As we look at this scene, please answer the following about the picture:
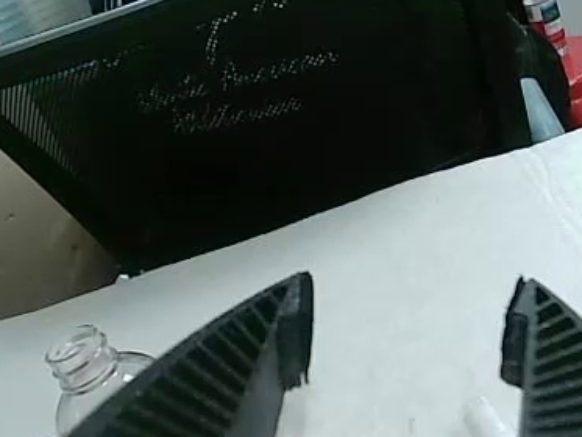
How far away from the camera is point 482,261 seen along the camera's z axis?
14.98 inches

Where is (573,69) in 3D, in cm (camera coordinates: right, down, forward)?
(60.7, -32.0, 145.8)

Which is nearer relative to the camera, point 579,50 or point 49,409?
point 49,409

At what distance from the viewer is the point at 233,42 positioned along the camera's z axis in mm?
539

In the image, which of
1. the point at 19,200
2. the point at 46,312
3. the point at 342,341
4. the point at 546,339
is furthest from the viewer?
the point at 19,200

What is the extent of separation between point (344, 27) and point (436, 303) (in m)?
0.266

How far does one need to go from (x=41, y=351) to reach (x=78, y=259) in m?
1.217

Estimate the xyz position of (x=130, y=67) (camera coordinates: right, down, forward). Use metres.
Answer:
(-0.122, -0.115, 0.547)

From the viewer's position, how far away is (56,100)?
22.52 inches

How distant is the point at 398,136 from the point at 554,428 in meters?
0.568

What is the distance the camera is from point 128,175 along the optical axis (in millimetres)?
647

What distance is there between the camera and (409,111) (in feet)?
2.053

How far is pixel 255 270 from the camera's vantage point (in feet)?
1.514

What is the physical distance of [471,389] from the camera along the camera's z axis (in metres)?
0.307

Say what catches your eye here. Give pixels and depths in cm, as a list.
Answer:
- bottles [88, 364]: 23.5 cm

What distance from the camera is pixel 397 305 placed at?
37.7 cm

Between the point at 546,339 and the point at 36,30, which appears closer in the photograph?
the point at 546,339

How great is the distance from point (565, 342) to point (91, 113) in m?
0.531
